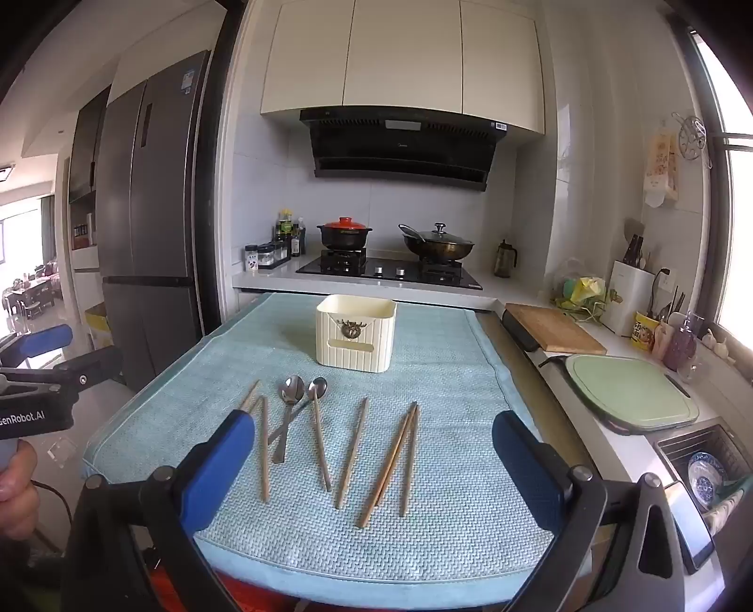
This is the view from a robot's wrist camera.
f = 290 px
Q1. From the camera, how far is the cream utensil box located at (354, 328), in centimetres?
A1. 57.6

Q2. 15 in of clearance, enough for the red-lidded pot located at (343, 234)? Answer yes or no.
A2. Yes

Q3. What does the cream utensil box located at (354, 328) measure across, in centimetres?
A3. 15.8

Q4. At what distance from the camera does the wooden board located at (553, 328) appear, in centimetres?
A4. 69.5

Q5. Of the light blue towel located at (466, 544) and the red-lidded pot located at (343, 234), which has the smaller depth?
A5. light blue towel

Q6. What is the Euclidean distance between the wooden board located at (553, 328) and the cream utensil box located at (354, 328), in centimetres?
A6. 55.3

